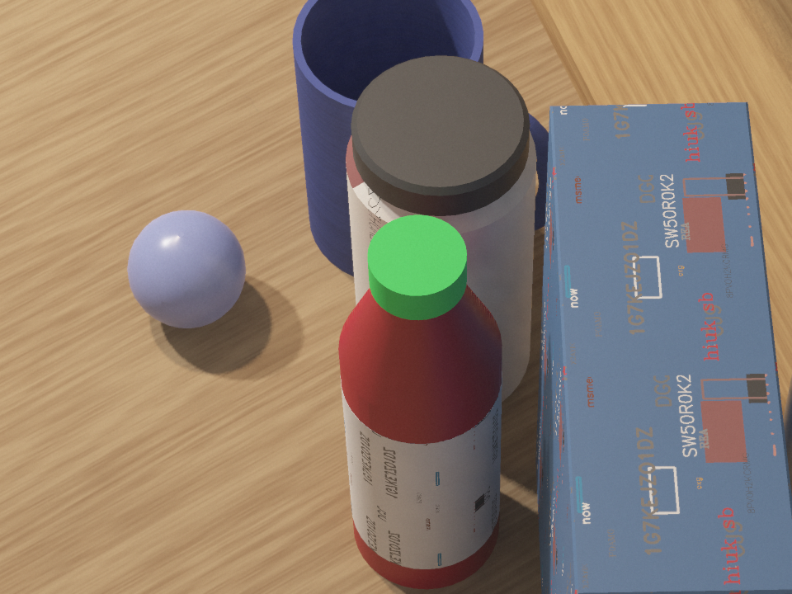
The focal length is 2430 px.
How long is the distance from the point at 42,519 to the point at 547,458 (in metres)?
0.20

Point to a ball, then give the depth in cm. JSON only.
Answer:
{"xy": [186, 269], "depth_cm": 88.7}

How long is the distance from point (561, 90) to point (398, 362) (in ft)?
0.86

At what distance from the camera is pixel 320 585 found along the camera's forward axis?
85.7 cm

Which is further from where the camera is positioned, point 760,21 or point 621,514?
point 760,21

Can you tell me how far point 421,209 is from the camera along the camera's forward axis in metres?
0.79

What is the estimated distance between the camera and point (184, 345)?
0.92 metres

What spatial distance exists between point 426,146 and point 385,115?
0.74 inches

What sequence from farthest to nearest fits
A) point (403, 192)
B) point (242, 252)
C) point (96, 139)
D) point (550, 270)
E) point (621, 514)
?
1. point (96, 139)
2. point (242, 252)
3. point (403, 192)
4. point (550, 270)
5. point (621, 514)

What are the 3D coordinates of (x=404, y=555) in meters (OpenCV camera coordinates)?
(0.003, 0.089, 0.837)

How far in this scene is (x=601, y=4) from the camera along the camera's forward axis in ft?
3.24

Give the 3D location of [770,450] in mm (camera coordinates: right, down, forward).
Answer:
(100, 41, 646)

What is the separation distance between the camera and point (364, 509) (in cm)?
82.8

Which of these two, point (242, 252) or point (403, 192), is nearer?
point (403, 192)

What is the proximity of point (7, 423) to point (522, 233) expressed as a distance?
0.703ft

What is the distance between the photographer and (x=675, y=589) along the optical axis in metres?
0.62

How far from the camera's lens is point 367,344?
0.76 m

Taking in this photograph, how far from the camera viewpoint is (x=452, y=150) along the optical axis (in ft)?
2.58
